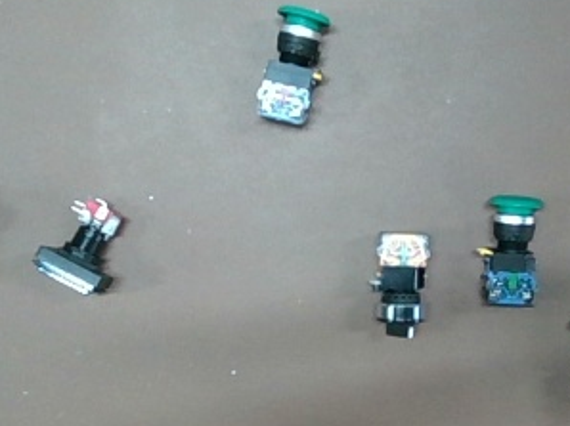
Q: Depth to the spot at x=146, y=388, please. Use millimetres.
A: 566
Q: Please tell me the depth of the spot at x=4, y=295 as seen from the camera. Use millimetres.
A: 570
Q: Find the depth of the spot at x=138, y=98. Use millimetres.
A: 558
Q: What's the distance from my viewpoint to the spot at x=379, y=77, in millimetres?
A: 545
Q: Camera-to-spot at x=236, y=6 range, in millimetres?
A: 551
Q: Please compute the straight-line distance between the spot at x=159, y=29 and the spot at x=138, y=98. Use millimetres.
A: 52
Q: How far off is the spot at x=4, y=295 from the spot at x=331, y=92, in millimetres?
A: 290
